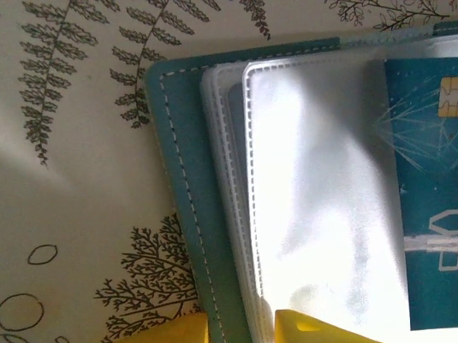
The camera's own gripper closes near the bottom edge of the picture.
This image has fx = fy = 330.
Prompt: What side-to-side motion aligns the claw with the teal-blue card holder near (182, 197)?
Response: left 15 mm

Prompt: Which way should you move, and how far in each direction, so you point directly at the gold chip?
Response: right 63 mm, up 59 mm

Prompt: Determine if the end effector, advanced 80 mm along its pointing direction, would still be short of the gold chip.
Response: no

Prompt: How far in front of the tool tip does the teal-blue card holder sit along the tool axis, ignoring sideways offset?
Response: ~9 mm

